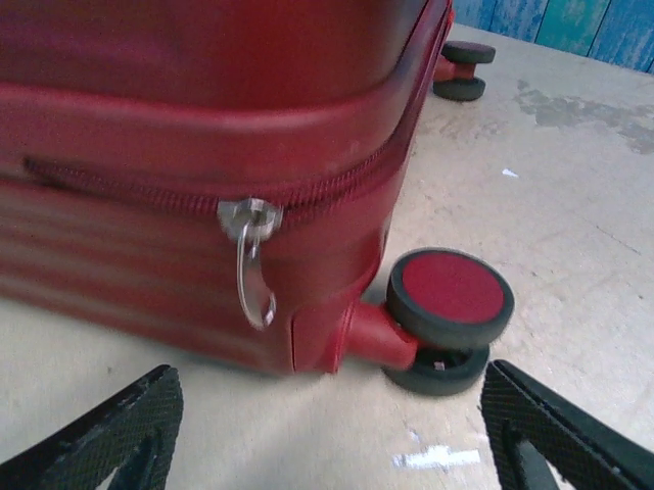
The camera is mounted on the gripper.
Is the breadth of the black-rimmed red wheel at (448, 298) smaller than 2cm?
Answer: no
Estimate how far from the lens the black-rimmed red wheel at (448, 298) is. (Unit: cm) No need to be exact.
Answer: 17cm
